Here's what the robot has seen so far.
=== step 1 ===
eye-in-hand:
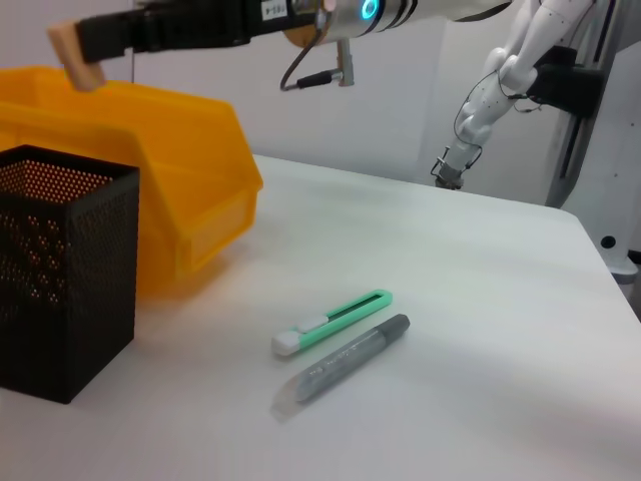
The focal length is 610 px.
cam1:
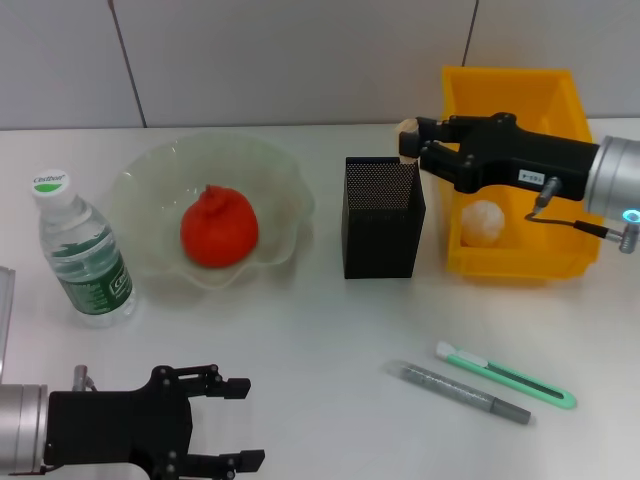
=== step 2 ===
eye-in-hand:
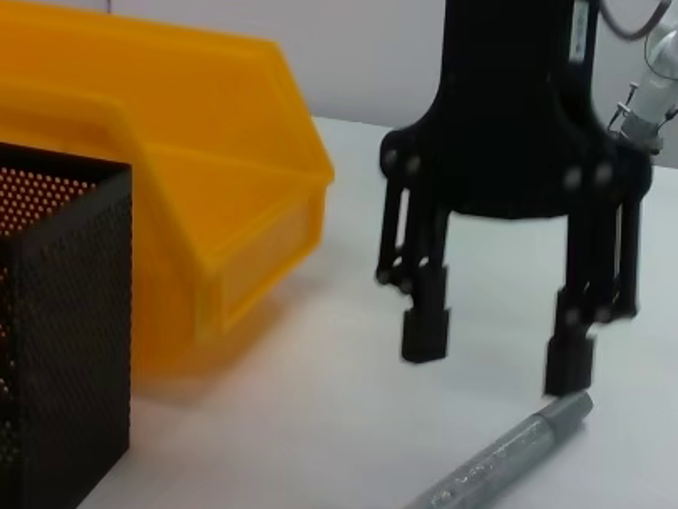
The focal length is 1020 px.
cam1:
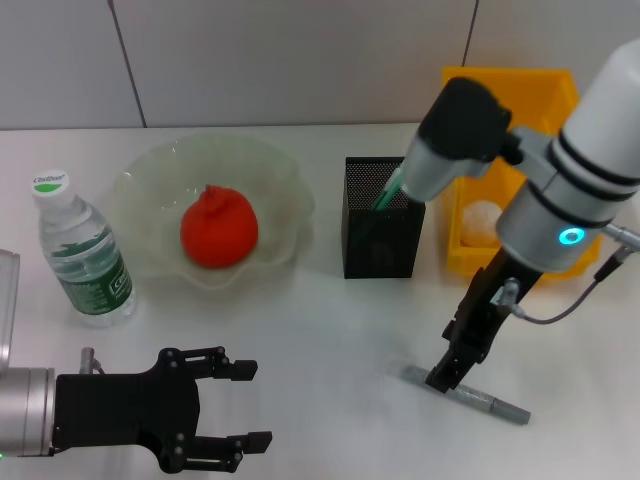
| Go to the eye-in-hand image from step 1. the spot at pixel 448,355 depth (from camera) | 16.0 in |
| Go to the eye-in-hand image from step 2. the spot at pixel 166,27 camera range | 19.7 in |
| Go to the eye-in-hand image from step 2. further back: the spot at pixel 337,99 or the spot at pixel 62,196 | the spot at pixel 337,99 |
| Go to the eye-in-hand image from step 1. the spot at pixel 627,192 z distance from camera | 76.5 in |
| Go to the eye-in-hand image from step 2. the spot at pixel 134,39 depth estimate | 19.9 in |
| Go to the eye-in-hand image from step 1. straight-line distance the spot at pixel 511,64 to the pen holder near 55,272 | 68.1 in |
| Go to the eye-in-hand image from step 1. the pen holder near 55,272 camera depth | 11.3 in |
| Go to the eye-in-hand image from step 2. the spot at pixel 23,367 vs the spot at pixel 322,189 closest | the spot at pixel 23,367 |
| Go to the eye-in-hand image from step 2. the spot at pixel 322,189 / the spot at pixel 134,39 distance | 4.6 in |
